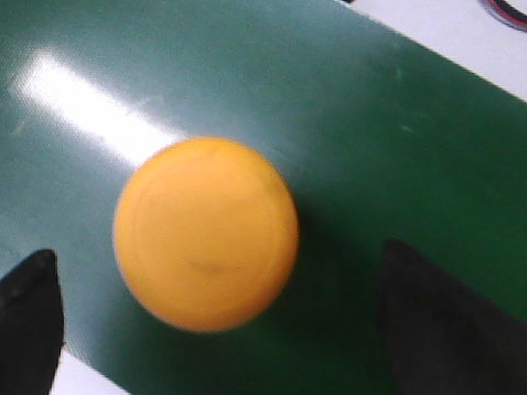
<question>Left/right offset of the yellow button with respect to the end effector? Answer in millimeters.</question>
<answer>left: 5 millimetres</answer>
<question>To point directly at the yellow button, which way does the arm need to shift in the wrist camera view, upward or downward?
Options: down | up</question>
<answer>up</answer>
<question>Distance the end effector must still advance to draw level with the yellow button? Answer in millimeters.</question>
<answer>7 millimetres</answer>
